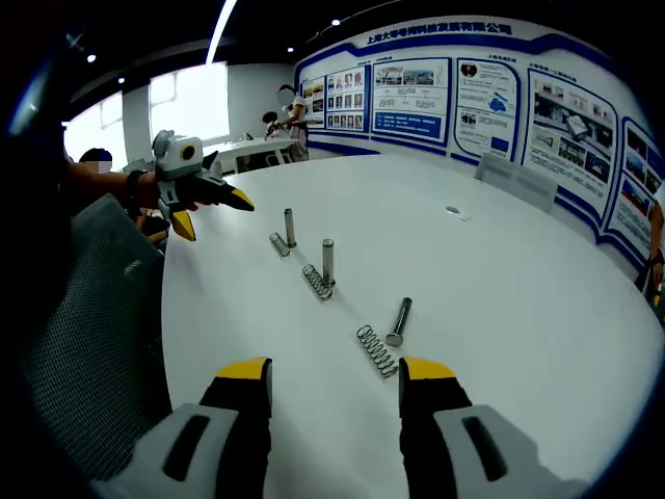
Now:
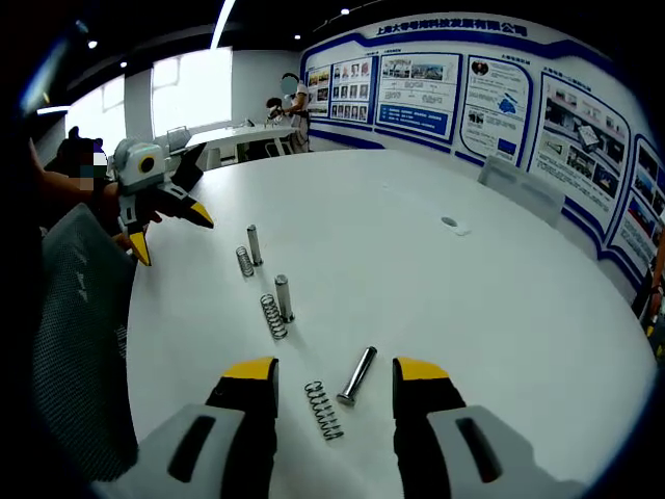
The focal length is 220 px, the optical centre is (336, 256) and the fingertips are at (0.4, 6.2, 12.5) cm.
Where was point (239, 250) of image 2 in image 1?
[272, 235]
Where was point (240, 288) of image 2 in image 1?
[278, 266]
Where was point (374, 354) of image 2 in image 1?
[410, 304]
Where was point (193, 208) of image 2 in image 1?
[234, 193]
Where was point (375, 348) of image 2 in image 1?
[410, 300]
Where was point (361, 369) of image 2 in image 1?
[403, 315]
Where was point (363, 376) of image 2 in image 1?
[404, 322]
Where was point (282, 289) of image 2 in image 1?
[327, 252]
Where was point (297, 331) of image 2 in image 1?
[340, 292]
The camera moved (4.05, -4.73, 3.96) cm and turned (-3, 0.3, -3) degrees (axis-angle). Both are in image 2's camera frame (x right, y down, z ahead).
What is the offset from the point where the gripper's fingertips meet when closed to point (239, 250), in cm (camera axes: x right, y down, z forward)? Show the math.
In image 1: (272, 235)
Lens distortion: too large to triangulate
Estimated depth ≈ 29.3 cm
Right of the camera ≈ -13.9 cm
Down from the camera ≈ -0.9 cm
From the fingertips = (right, down, depth) - fingertips = (-13.9, -0.9, 29.3) - (0.4, 6.2, 12.5) = (-14.3, -7.1, 16.8) cm
Would closing now pinch that exact spot? no
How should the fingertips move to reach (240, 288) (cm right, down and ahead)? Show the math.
In image 1: (278, 266)
Lens distortion: too large to triangulate
Estimated depth ≈ 25.1 cm
Right of the camera ≈ -11.8 cm
Down from the camera ≈ 3.9 cm
From the fingertips = (right, down, depth) - fingertips = (-11.8, 3.9, 25.1) - (0.4, 6.2, 12.5) = (-12.2, -2.3, 12.6) cm
Would closing now pinch that exact spot? no
